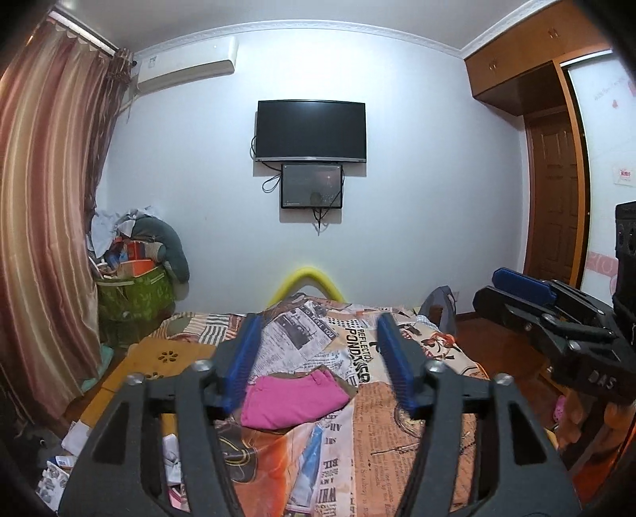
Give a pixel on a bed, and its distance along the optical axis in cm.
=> (398, 430), 38 centimetres
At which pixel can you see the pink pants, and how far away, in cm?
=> (294, 402), 50 centimetres
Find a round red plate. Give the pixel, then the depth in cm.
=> Round red plate not found
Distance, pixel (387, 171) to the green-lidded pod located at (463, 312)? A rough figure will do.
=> Not in frame
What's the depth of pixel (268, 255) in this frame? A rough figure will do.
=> 167 centimetres
